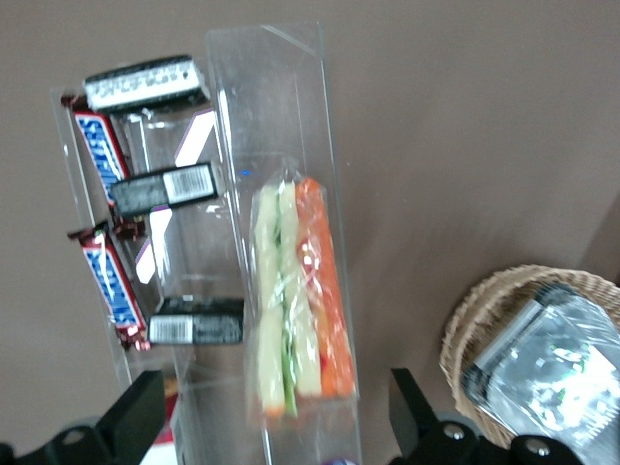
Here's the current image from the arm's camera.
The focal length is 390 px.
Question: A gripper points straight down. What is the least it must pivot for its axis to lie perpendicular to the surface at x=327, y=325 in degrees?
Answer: 47

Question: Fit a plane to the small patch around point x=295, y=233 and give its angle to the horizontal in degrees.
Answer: 46

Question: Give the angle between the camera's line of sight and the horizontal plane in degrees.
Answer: 78

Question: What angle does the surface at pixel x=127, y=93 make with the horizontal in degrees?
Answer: 2

